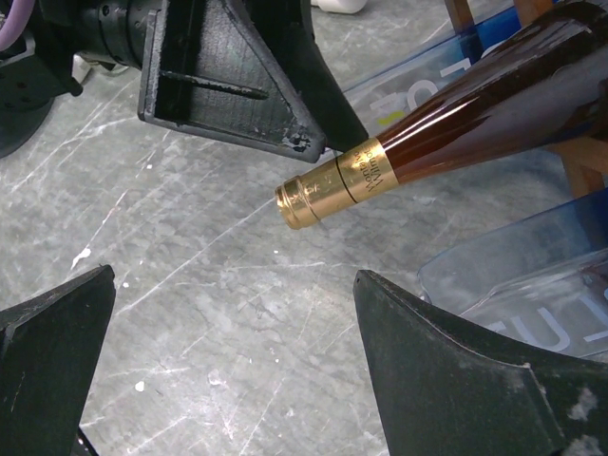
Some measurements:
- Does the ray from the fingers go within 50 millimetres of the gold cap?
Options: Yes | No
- No
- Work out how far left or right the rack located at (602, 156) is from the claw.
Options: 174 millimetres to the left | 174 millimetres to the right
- 174 millimetres to the right
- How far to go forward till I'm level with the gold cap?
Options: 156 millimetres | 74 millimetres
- 74 millimetres
